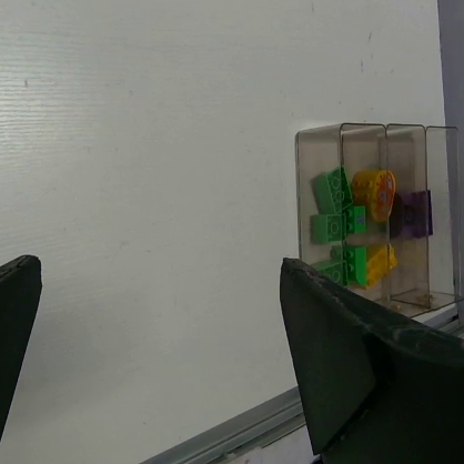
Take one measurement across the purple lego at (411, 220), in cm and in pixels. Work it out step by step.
Actual span ≈ 6.4 cm
Edge pixels: (411, 193), (411, 238)
Span in pixels = 238 - 193 = 45 px
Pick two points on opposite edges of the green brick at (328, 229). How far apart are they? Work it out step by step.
Actual span ≈ 3.7 cm
Edge pixels: (311, 229), (344, 229)
Span in pixels = 344 - 311 = 33 px
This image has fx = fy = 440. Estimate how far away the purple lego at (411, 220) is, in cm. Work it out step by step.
Depth = focal length · actual span / span in pixels = 440 · 6.4 / 45 = 62.6 cm
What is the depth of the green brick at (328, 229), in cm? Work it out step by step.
Depth = focal length · actual span / span in pixels = 440 · 3.7 / 33 = 49.3 cm
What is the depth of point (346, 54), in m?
0.533
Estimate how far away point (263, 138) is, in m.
0.469
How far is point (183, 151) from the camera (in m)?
0.419
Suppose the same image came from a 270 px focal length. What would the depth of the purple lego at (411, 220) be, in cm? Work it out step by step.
Depth = focal length · actual span / span in pixels = 270 · 6.4 / 45 = 38.4 cm
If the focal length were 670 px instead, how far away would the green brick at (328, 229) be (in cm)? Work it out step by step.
Depth = focal length · actual span / span in pixels = 670 · 3.7 / 33 = 75.1 cm
